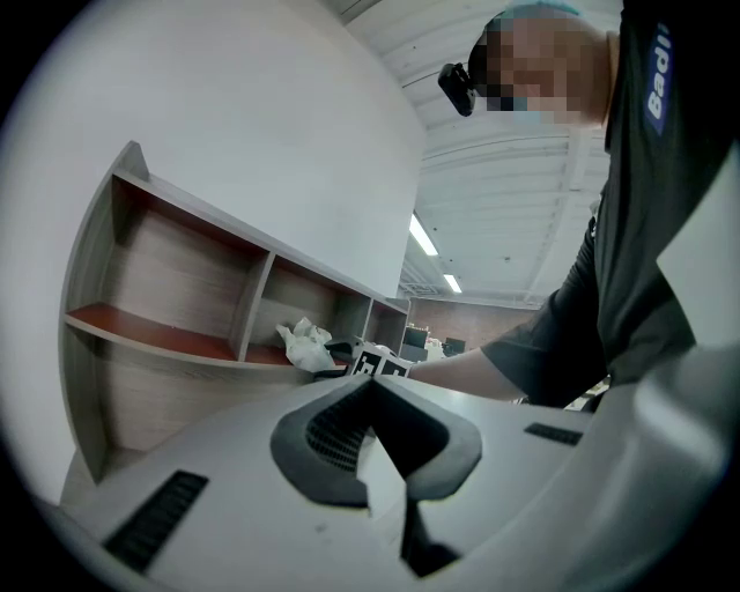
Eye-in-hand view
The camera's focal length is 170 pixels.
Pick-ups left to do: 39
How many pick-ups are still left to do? There are 39 pick-ups left to do.
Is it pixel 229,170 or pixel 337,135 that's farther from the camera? Looks like pixel 337,135.
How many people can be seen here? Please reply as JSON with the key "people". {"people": 1}
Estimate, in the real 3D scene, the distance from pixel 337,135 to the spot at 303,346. I get 2.3 ft.
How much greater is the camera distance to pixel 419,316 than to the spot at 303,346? Estimated 16.3 ft.
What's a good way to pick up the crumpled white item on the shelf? Pinch it gently from above.
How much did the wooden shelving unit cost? The photo can't tell me what the shelving unit cost.
